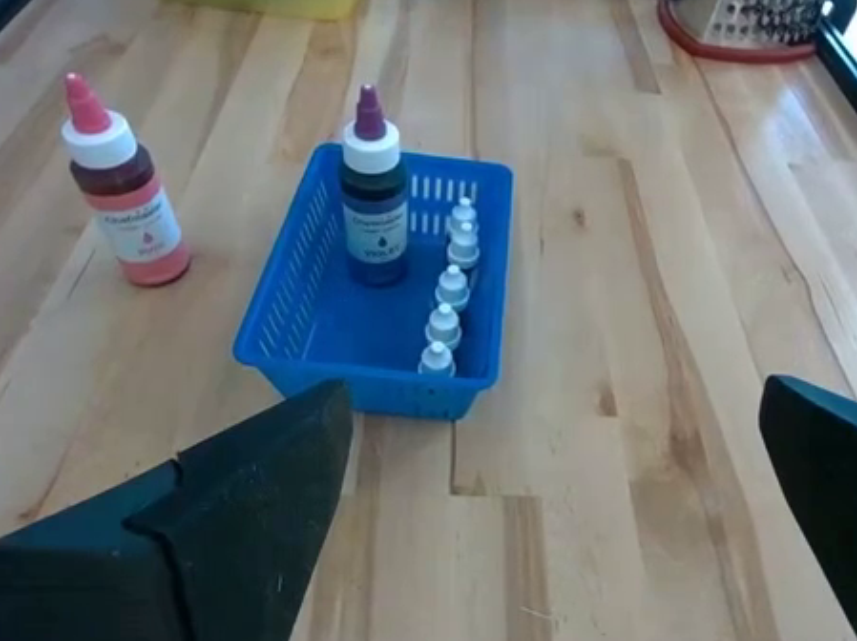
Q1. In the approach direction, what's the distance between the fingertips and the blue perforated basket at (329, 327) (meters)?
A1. 0.221 meters or so.

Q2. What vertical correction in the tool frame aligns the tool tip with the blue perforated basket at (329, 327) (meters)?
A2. Shift 0.074 meters down.

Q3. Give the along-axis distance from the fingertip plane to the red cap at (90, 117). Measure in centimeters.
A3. Approximately 19.3 centimeters.

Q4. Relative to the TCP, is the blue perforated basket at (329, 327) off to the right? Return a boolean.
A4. False

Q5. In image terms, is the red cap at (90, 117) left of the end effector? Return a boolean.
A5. True

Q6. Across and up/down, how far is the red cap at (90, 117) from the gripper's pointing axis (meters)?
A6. It's 0.201 meters left and 0.039 meters up in the gripper's frame.

